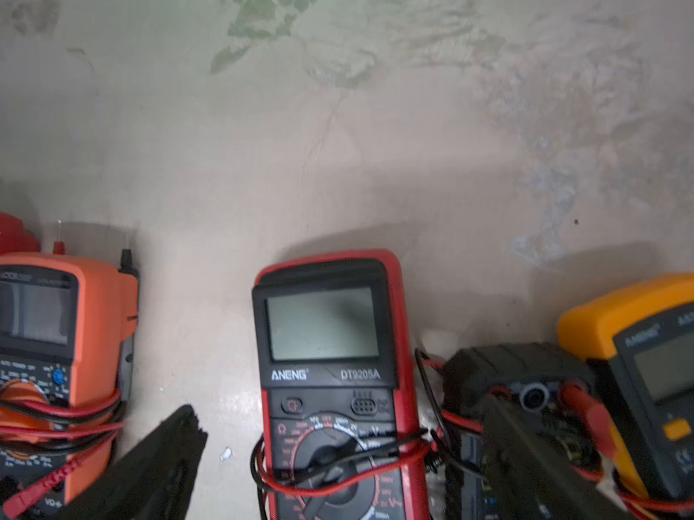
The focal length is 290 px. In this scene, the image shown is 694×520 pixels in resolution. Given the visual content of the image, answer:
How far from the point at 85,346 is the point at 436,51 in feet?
0.934

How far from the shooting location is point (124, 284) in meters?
0.199

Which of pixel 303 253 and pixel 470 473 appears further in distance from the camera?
pixel 303 253

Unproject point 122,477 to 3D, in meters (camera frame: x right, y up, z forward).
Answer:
(-0.051, -0.046, 0.064)

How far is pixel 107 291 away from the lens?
18.6 cm

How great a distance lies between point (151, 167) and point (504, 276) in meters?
0.260

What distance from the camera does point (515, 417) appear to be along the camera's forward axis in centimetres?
8.8

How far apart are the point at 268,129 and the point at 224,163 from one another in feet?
0.131

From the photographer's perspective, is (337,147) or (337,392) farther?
(337,147)

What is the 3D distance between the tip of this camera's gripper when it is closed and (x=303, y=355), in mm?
67

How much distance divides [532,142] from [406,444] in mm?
178

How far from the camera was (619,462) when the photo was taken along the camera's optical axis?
13.9 cm

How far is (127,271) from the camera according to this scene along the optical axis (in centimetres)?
20.4

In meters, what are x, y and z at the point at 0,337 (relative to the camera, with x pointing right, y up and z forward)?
(-0.218, -0.045, 0.177)

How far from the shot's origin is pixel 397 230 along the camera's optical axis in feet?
0.629

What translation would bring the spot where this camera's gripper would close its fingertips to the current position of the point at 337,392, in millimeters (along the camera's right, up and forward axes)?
(-3, -14, 57)

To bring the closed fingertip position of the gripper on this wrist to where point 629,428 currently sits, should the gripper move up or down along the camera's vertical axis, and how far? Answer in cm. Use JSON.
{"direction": "down", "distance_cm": 2.0}

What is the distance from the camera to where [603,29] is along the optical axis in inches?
7.12

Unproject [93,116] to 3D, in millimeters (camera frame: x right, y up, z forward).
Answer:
(-205, 108, 229)

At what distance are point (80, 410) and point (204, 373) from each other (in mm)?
71

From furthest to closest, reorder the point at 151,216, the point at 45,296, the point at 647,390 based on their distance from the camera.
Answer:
the point at 151,216
the point at 45,296
the point at 647,390

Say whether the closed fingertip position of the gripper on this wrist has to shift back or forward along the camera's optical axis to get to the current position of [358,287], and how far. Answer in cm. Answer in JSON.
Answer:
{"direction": "forward", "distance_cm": 5.8}

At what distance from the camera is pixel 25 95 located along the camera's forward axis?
0.788 ft

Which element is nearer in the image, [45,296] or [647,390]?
[647,390]

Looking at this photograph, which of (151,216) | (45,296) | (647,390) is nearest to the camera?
(647,390)

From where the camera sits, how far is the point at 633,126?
176 mm

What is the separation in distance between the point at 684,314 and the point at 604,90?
0.411ft
